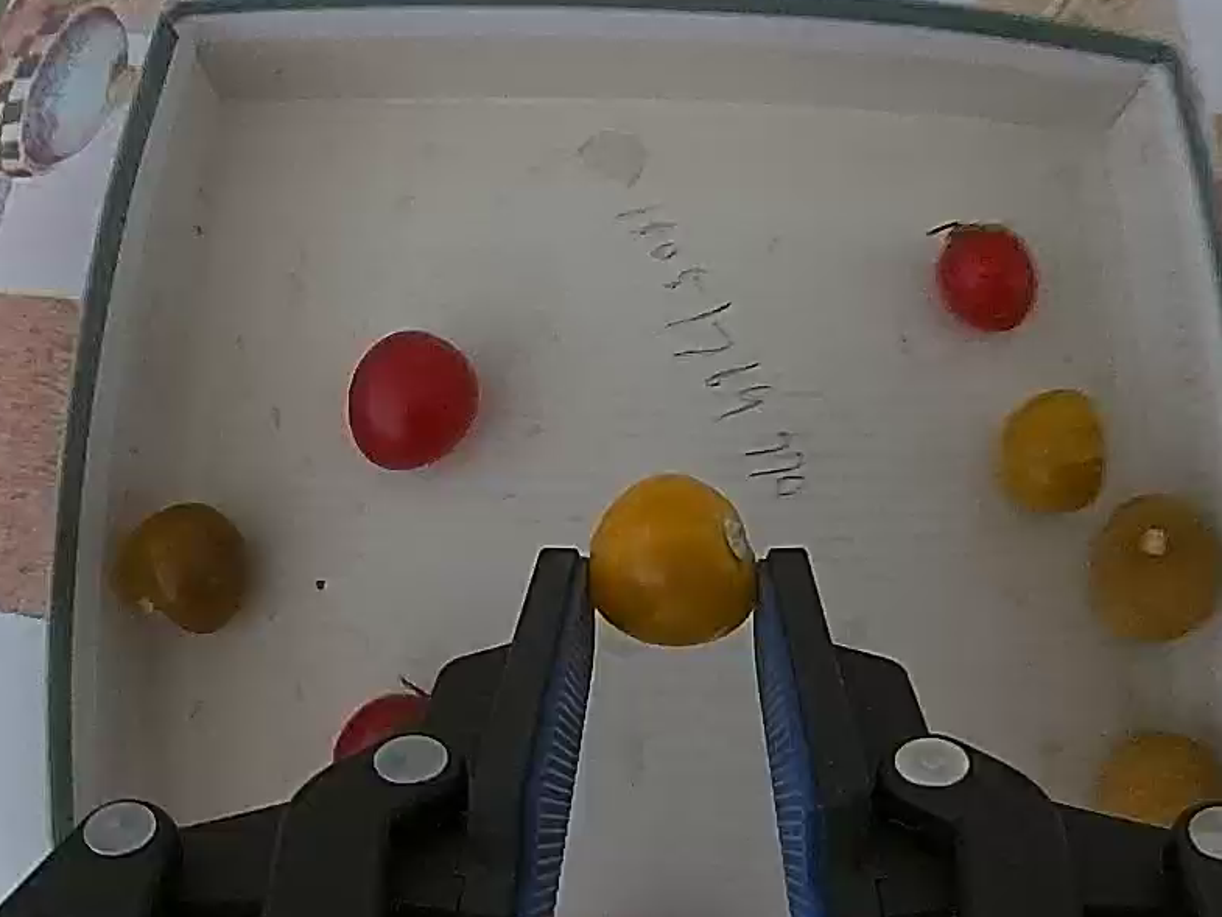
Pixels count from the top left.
- which way should the white tray located at (340, 170) move sideways to be horizontally centered in the image? one word please.
- Right
- Would the gripper, opening to 3.5 centimetres, be too small for the red tomato located at (410, 400)?
- No
- Relative to the red tomato located at (410, 400), where is the white tray located at (340, 170) along the camera's left/right, up/down and forward/back axes?
- Left by 2.5 centimetres, up by 4.5 centimetres and forward by 3.2 centimetres
